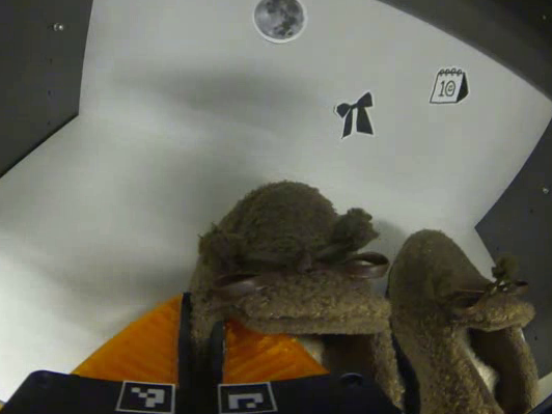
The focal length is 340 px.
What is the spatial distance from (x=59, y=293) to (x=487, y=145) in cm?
41.7

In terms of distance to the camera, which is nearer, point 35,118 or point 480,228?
point 35,118

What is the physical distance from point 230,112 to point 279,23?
0.361ft

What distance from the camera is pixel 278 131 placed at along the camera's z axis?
0.32 m

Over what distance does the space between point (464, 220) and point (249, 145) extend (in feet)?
1.01

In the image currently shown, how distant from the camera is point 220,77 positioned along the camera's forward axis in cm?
27.8

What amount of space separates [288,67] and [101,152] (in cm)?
18.8

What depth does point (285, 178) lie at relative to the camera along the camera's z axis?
0.36 meters

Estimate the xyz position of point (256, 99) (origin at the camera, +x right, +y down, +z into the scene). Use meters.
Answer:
(-0.016, -0.114, 0.295)

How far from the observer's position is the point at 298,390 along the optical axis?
0.246 ft

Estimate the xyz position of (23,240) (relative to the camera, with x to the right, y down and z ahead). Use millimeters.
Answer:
(-152, 31, 162)

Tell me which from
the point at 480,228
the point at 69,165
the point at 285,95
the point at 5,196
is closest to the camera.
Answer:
the point at 5,196

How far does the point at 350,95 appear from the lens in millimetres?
287

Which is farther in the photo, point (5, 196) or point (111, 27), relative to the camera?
point (111, 27)

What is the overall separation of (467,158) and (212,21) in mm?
315

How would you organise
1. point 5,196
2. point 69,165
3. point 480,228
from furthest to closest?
point 480,228
point 69,165
point 5,196

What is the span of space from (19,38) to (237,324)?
0.22 meters

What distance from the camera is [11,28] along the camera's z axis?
4.83 inches

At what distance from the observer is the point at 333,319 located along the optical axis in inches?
4.46

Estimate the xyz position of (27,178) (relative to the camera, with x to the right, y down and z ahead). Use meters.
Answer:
(-0.181, -0.016, 0.195)

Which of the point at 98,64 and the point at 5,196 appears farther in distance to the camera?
the point at 98,64

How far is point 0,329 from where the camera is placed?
0.388 feet

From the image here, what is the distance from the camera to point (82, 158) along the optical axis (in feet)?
0.79
